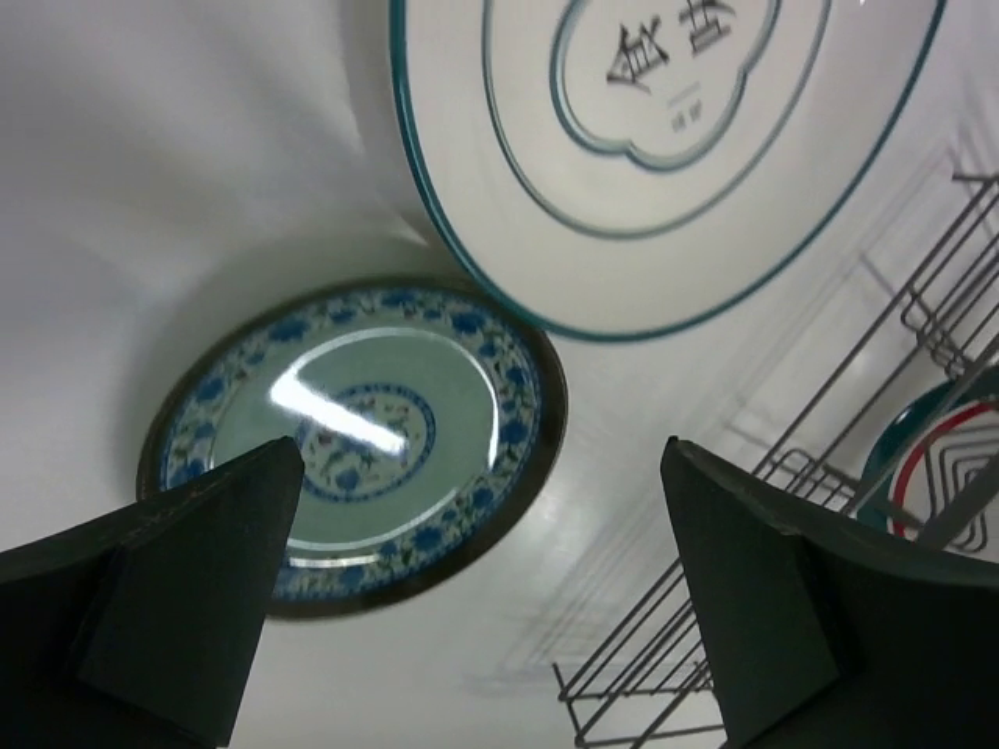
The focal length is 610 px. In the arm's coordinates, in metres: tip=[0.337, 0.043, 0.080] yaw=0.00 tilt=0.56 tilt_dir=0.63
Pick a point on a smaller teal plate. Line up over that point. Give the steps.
Smaller teal plate: pixel (959, 445)
Spot straight below the gripper: (387, 332)
Gap right in the picture ≈ 0.363 m
Gap up in the picture ≈ -0.156 m
Picture right, in the arm's axes = (cos(yaw), sin(yaw)) = (cos(0.00), sin(0.00)) = (1.000, 0.000)
Picture up, in the arm's axes = (-sin(yaw), cos(yaw)) = (0.000, 1.000)
Move = gap right × picture right + gap up × picture up = 0.363 × (1.000, 0.000) + (-0.156) × (0.000, 1.000) = (0.363, -0.156) m
Target = tip + move = (0.337, 0.043) + (0.363, -0.156) = (0.700, -0.113) m
Length of the move = √(0.363² + (-0.156)²) = 0.395 m
Lined up before the move (within 0.02 m)? 0.395 ≥ 0.02, so no
